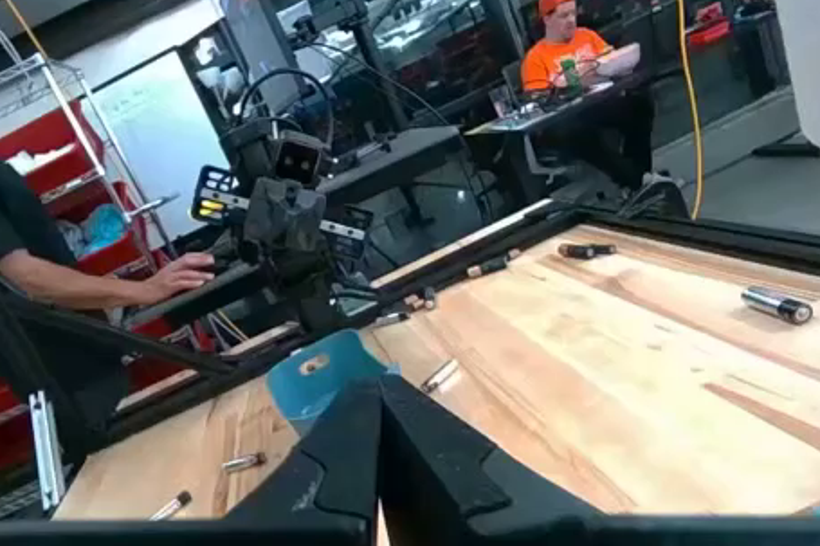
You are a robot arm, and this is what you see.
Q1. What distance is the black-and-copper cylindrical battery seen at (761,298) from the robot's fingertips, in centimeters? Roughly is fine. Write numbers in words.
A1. Forty-three centimetres.

